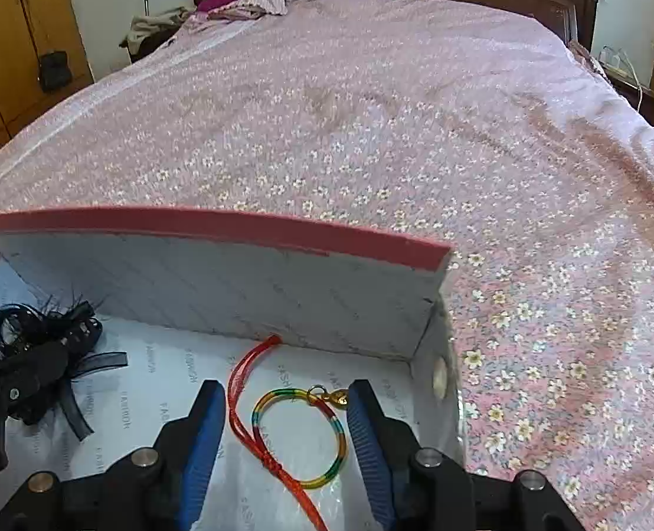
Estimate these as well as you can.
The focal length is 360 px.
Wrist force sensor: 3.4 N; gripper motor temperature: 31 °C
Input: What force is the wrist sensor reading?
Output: 3.4 N
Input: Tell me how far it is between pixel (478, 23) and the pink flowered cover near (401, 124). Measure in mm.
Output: 1051 millimetres.
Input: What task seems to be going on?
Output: The gripper seems to be picking up or placing a colorful bracelet in an open box.
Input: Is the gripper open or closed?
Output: It is open.
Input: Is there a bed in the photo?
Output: Yes, there is.
